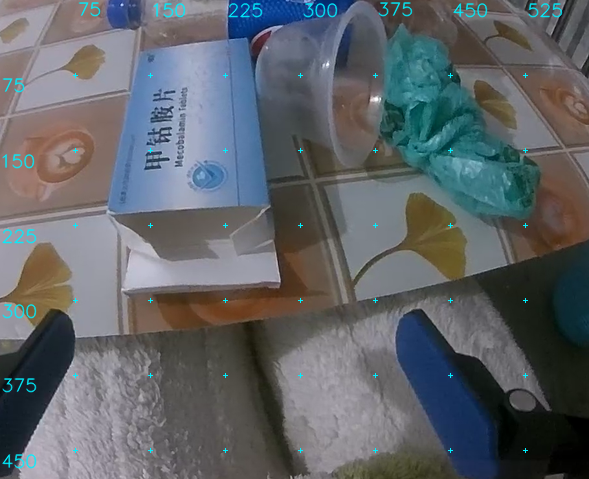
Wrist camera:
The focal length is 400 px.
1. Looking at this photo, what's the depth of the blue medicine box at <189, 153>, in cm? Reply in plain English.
The blue medicine box at <189, 153> lies at roughly 17.5 cm from the camera.
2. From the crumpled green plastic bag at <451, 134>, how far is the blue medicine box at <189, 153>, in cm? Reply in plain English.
The Euclidean distance from the crumpled green plastic bag at <451, 134> to the blue medicine box at <189, 153> measures 12.8 cm.
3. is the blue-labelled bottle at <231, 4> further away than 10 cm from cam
yes
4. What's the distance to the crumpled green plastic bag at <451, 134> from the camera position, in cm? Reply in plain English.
From the viewpoint of this photo, the crumpled green plastic bag at <451, 134> is 18.2 cm away.
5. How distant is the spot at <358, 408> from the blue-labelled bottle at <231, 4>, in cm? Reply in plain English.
The vector from the blue-labelled bottle at <231, 4> to the spot at <358, 408> has a length of 24.3 cm.
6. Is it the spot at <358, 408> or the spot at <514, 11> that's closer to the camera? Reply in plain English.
Comparing the spot at <358, 408> and the spot at <514, 11>, the smaller distance from the camera belongs to the spot at <358, 408>.
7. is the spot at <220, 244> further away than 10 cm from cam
yes
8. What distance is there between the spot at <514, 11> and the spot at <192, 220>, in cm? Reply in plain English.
The distance from the spot at <514, 11> to the spot at <192, 220> is 43.7 cm.
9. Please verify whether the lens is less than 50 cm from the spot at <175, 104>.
yes
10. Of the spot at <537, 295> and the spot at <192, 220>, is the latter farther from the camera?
no
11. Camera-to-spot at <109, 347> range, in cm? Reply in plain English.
Seen from the camera, the spot at <109, 347> lies at a depth of 18.2 cm.
